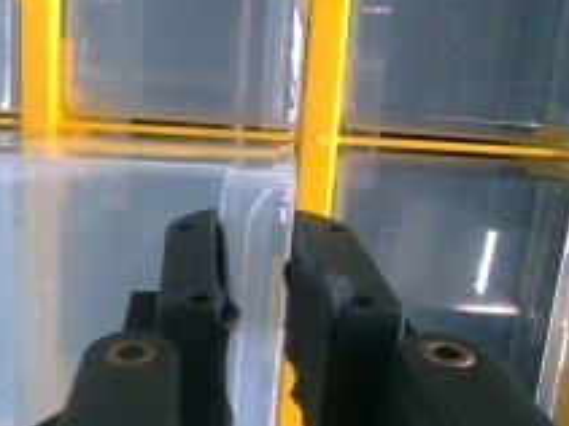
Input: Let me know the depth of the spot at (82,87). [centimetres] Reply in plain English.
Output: The depth of the spot at (82,87) is 19.5 cm.
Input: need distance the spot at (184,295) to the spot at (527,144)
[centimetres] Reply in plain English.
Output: In the real scene, the spot at (184,295) and the spot at (527,144) are separated by 15.3 cm, point to point.
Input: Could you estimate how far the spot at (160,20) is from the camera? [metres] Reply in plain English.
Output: The distance from the camera to the spot at (160,20) is 0.192 m.
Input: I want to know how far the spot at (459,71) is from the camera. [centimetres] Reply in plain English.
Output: The spot at (459,71) lies at roughly 19.8 cm from the camera.
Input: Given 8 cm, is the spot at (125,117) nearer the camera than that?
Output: no
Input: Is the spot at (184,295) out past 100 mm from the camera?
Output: no
